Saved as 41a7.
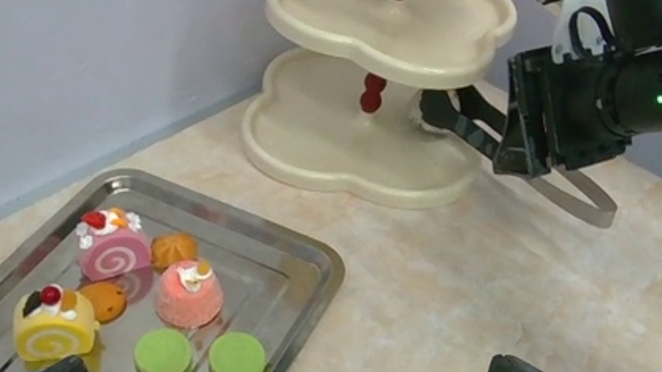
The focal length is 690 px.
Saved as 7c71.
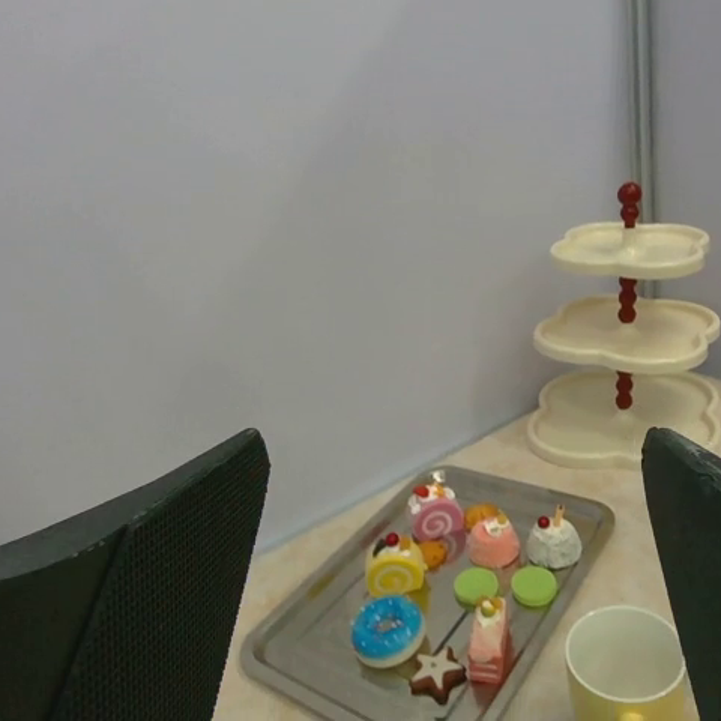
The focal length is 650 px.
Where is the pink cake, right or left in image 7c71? Right
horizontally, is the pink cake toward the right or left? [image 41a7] Left
